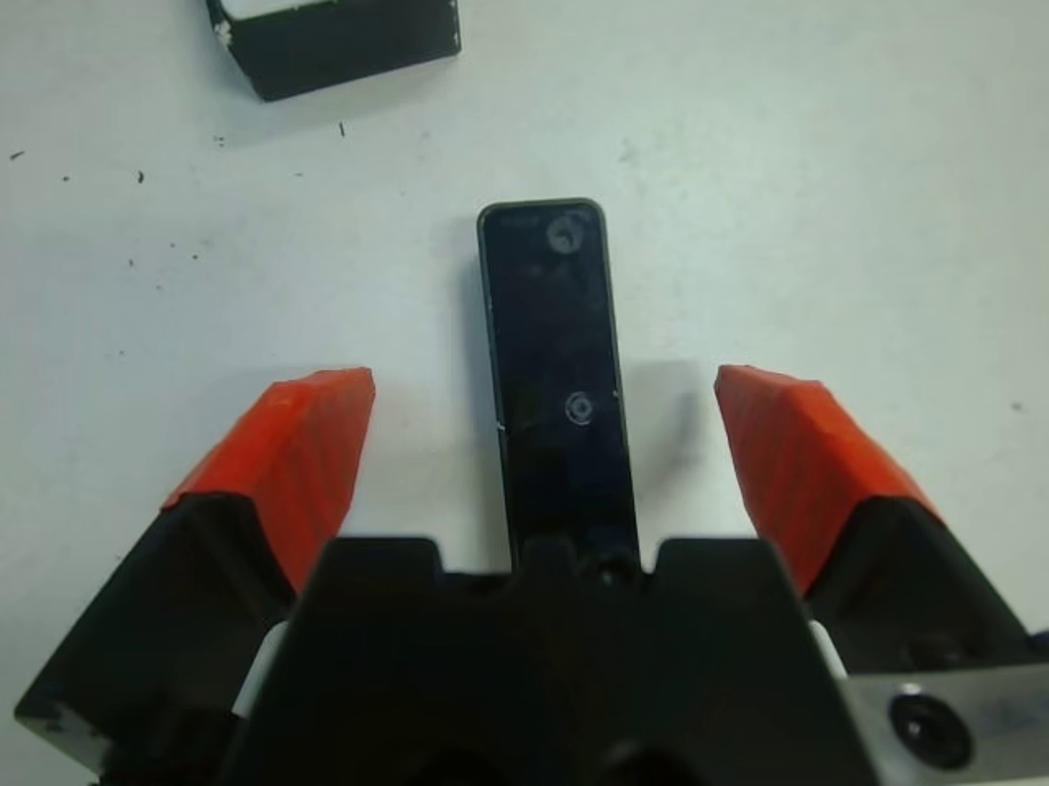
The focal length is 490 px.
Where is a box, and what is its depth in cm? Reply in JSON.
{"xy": [336, 40], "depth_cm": 10.4}
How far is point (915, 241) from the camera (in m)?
0.13
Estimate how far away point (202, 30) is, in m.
0.11
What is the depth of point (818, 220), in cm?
12.6
